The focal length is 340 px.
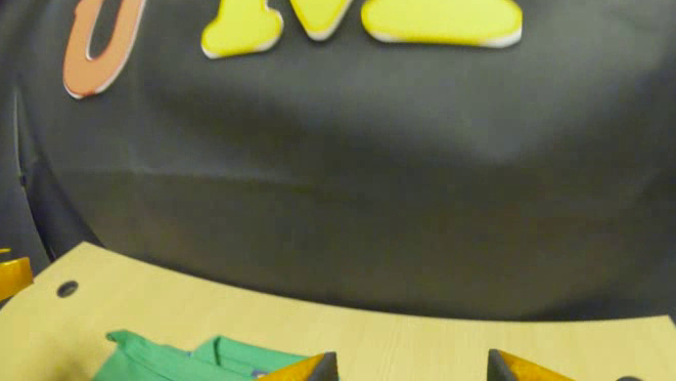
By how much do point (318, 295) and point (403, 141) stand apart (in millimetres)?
255

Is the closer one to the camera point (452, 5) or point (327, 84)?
point (452, 5)

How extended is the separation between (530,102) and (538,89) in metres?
0.017

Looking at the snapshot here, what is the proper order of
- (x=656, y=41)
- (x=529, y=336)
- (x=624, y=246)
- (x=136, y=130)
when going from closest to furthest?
1. (x=656, y=41)
2. (x=624, y=246)
3. (x=529, y=336)
4. (x=136, y=130)

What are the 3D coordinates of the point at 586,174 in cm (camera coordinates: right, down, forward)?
(23.4, -2.3, 25.0)

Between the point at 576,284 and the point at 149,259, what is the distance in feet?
2.148

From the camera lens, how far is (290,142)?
34.3 centimetres

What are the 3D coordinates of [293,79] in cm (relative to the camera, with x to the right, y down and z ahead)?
(-5.1, -12.9, 32.1)

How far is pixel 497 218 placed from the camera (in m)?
0.299

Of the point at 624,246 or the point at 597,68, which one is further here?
the point at 624,246

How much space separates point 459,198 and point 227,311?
33.9 centimetres

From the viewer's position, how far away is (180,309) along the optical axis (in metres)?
0.407

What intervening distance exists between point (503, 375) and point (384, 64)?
0.291 m

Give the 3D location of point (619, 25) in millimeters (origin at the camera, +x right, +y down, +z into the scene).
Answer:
(249, -194, 187)

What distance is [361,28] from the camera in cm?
28.5

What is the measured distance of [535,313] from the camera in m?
0.333

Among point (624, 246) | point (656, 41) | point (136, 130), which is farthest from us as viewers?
point (136, 130)

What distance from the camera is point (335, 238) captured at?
36.9 centimetres

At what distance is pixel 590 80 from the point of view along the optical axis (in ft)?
0.720

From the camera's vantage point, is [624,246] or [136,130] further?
[136,130]

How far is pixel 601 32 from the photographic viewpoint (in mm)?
198

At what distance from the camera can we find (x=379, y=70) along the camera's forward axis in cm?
29.1

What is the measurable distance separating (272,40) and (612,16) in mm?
345
